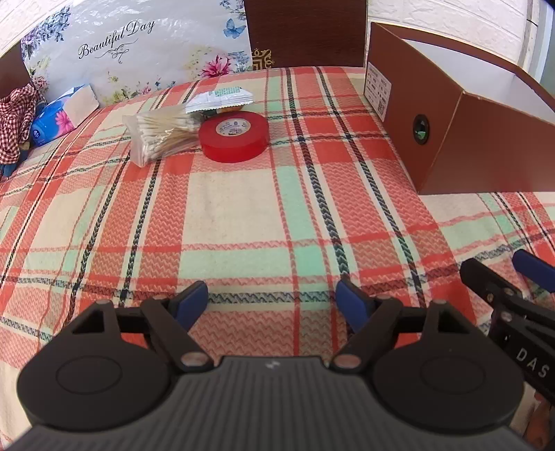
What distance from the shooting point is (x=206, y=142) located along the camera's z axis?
0.236 meters

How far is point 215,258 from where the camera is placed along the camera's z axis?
0.175 meters

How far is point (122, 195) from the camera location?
0.729 feet

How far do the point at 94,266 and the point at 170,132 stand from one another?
154mm

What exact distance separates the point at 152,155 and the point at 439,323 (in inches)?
10.59

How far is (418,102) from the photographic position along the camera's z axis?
168 millimetres

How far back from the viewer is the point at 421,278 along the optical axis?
15.2 centimetres

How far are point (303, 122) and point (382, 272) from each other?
187 millimetres

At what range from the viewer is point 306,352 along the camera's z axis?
13.1 centimetres

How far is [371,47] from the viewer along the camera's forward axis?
231 mm

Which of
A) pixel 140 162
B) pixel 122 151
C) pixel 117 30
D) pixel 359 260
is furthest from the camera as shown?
pixel 117 30

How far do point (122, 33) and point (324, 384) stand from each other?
526 mm

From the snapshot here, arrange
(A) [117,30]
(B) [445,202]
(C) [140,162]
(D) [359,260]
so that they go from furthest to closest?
(A) [117,30] > (C) [140,162] > (B) [445,202] > (D) [359,260]

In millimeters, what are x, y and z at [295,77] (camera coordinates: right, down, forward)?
(39, -220, 346)

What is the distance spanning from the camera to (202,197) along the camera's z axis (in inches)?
8.33

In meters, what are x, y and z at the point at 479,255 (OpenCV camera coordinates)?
(0.167, 0.026, 0.154)

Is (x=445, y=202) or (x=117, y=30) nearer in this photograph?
(x=445, y=202)

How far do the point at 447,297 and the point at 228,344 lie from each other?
147 mm

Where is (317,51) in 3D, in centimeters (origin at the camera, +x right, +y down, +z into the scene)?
(8.3, -30.0, 37.6)

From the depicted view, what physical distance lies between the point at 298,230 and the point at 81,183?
0.836ft

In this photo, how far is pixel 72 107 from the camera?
13.00 inches

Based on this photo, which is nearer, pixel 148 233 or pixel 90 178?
pixel 148 233

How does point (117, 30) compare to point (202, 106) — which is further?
point (117, 30)
